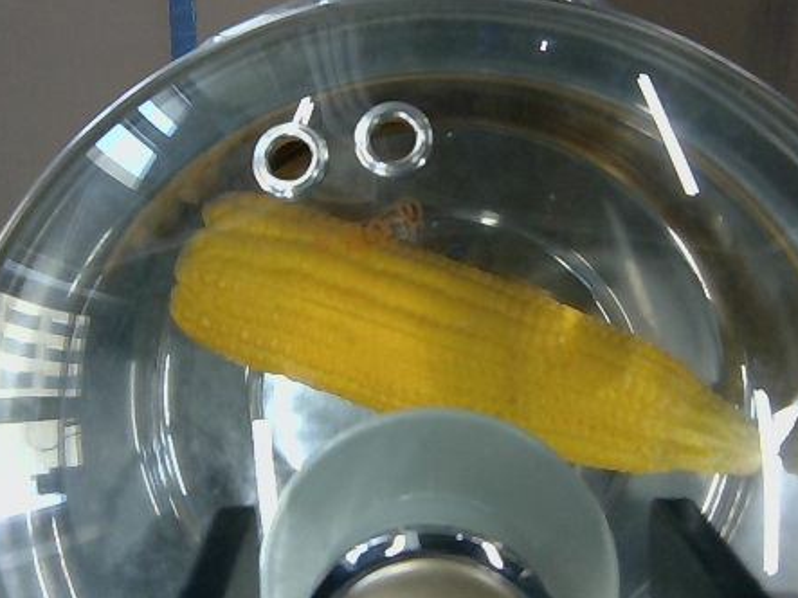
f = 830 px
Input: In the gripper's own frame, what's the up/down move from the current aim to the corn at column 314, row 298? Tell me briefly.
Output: Jog 3 centimetres up.
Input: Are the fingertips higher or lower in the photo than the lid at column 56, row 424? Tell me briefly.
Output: The fingertips are lower in the photo.
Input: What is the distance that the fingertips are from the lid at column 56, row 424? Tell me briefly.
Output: About 12 centimetres.
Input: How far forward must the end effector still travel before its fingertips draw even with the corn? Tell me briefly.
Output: Roughly 7 centimetres.
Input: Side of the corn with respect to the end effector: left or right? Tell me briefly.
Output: left
